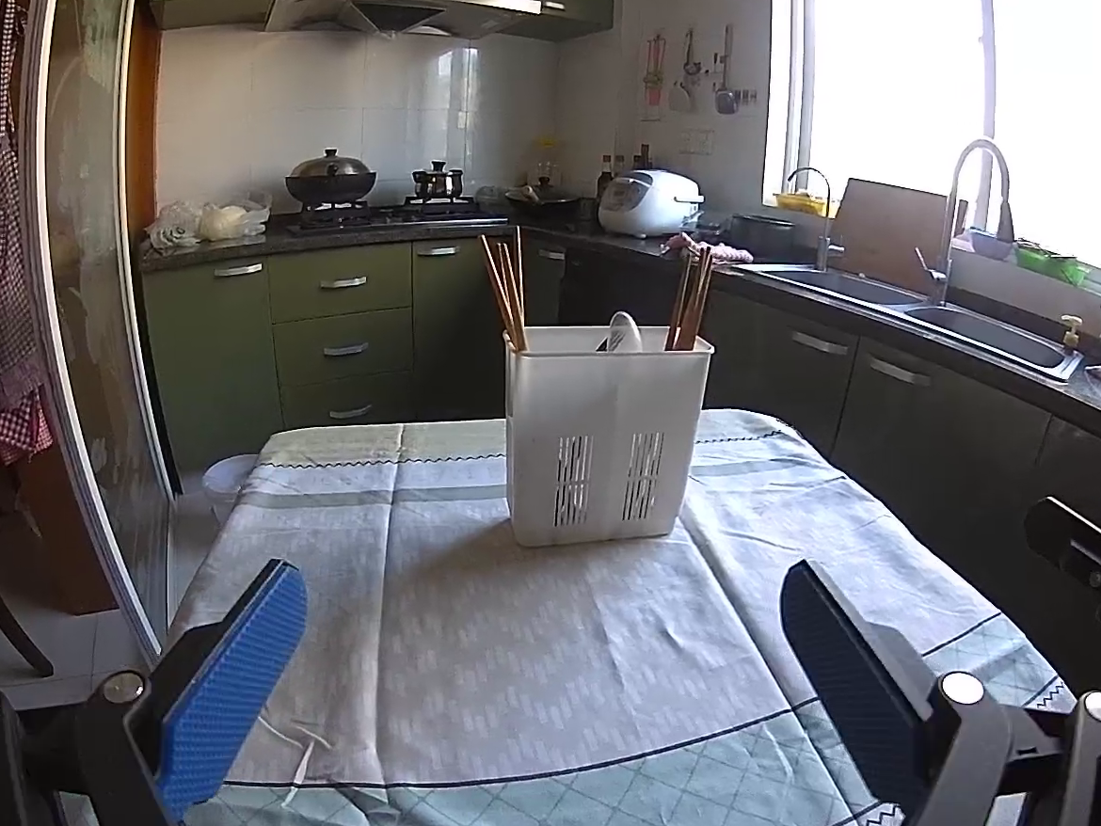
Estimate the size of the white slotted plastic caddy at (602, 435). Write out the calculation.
Actual span ~ 13.8 cm
Edges: (507, 436), (694, 435)
Apparent span = sqrt((694 - 507)**2 + (436 - 435)**2) = 187 px
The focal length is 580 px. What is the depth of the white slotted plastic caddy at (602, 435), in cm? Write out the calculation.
Depth = focal length * actual span / apparent span = 580 * 13.8 / 187 = 42.8 cm
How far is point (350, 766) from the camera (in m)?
0.246
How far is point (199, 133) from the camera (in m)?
1.706
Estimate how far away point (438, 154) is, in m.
2.231
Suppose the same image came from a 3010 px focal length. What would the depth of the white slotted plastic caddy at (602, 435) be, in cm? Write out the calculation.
Depth = focal length * actual span / apparent span = 3010 * 13.8 / 187 = 222.1 cm
